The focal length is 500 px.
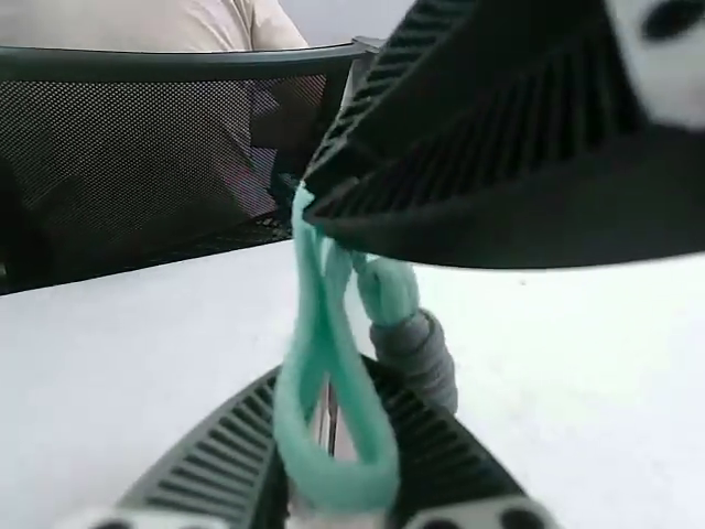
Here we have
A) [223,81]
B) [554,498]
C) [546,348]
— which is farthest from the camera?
[223,81]

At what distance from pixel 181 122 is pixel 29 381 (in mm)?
375

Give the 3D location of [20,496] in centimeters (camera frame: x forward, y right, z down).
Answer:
(28.9, -19.4, 13.4)

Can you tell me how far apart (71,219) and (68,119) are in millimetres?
137

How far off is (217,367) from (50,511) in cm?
13.4

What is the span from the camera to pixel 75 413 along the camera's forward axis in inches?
13.41

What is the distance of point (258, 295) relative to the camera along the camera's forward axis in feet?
1.49

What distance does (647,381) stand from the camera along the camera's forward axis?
0.37 m

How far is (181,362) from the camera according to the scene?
0.38 m

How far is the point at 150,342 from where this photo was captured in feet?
1.32

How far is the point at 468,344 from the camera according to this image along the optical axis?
0.40 m

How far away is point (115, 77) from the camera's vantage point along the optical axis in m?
0.57

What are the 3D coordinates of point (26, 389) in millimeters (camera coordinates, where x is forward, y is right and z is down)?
(359, -235, 88)

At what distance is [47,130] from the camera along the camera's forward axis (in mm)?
579

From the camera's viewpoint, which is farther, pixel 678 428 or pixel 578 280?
pixel 578 280

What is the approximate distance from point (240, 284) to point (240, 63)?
30.3 cm

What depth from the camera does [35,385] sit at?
1.192 ft

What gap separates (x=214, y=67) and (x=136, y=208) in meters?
0.22

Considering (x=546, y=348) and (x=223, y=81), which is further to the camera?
(x=223, y=81)

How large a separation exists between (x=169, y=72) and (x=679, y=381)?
1.952 feet

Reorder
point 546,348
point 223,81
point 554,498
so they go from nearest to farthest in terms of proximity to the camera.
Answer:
point 554,498 → point 546,348 → point 223,81

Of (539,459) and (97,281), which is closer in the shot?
(539,459)

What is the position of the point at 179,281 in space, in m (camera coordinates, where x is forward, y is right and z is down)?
(0.474, -0.165, 0.014)
